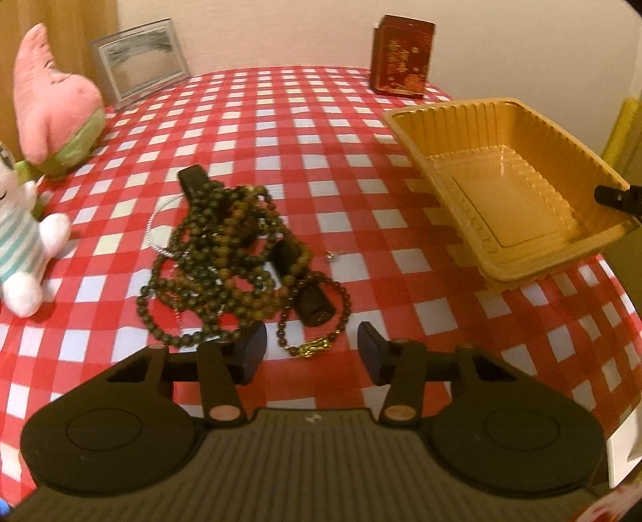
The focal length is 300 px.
### Determine whether point (105,237) is positioned at a distance of less than 18 centimeters from the camera. Reply YES or NO.
NO

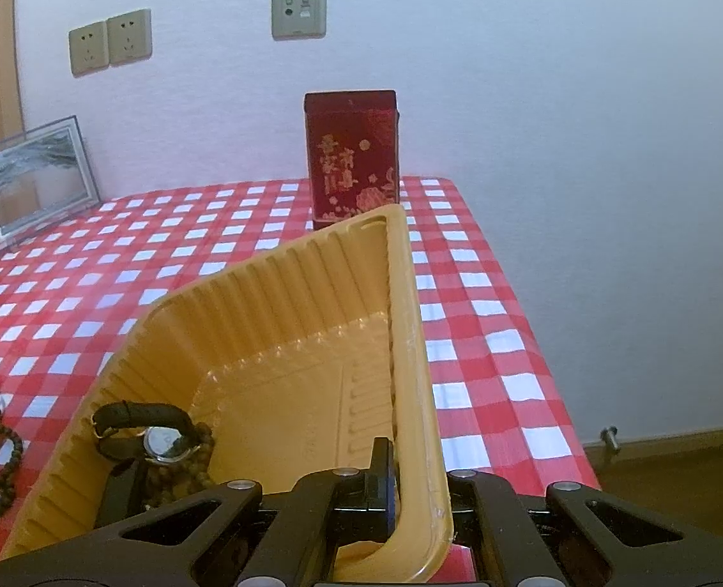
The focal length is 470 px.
### Determine whether point (426,290) is positioned at a distance of less than 90 centimeters from the camera. Reply YES or NO.
YES

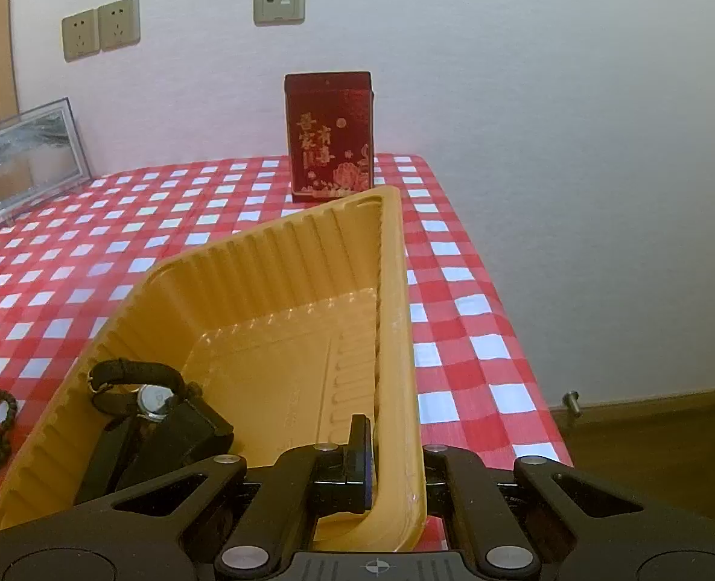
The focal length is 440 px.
### Determine whether point (223,349) is positioned at a distance of less than 20 centimeters from the camera. Reply YES or NO.
NO

